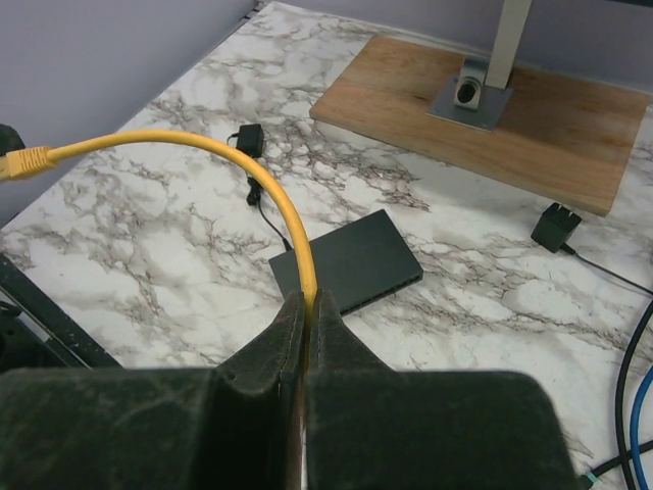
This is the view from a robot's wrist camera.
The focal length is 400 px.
Q1. Point [486, 279] is how far from the camera (centimetres)? Leave out the unit.
A1. 46.6

Q2. Is it point [502, 402] or point [408, 305] that's closer to the camera?
A2. point [502, 402]

Q3. What's the camera's distance to point [521, 326] (centimetres)? Leave out the unit.
A3. 43.3

